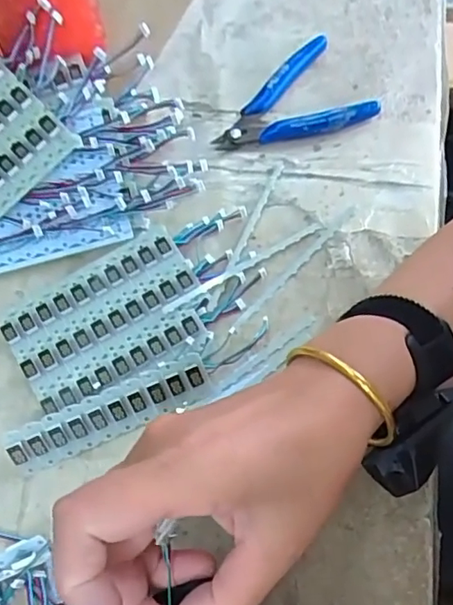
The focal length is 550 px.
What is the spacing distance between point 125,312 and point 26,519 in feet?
0.473

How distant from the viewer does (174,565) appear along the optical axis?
220 mm

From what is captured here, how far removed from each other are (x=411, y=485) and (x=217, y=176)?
0.267m

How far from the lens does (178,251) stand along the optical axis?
0.400m

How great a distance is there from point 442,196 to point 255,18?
0.215 m

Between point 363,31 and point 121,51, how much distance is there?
0.615 feet

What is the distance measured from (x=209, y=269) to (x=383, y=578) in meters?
0.232

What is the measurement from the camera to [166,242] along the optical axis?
15.71 inches

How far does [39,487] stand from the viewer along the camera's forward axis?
333mm

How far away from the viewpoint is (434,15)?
49.5 centimetres

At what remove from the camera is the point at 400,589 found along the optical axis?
0.280 m

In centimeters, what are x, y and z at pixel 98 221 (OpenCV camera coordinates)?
(-8.3, -4.7, 41.0)

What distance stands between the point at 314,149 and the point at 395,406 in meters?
0.244

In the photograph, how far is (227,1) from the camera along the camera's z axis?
0.521 meters

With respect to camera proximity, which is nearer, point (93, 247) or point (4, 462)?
point (4, 462)

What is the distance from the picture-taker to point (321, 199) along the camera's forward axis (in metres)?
0.420

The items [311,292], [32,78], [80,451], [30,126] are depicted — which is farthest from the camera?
[32,78]

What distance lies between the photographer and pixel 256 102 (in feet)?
1.509

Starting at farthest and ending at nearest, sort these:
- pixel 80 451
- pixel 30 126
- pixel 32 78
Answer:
pixel 32 78
pixel 30 126
pixel 80 451

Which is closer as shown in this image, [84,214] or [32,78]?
[84,214]

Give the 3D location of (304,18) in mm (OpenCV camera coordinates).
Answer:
(67, -214, 510)

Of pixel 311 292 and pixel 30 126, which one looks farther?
pixel 30 126

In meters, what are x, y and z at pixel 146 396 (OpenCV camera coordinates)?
(-0.048, 0.060, 0.340)
